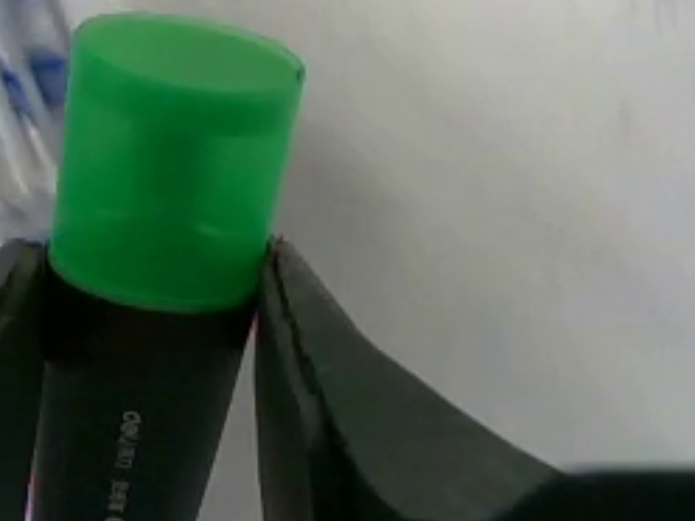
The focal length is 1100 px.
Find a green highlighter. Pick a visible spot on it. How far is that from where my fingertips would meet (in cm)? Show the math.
Where the fingertips would meet: pixel (153, 265), depth ≈ 14.9 cm
Green highlighter: pixel (183, 105), depth ≈ 11.7 cm
Ahead = object depth − fingertip depth = 11.7 − 14.9 = -3.2 cm
Right of the fingertips ≈ 0.5 cm
Down from the fingertips ≈ -2.1 cm
Distance = √(ahead² + right² + down²) = √((-3.2)² + 0.5² + (-2.1)²) = 3.9 cm
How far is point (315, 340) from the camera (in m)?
0.11
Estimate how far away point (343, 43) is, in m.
0.24
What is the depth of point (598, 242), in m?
0.24
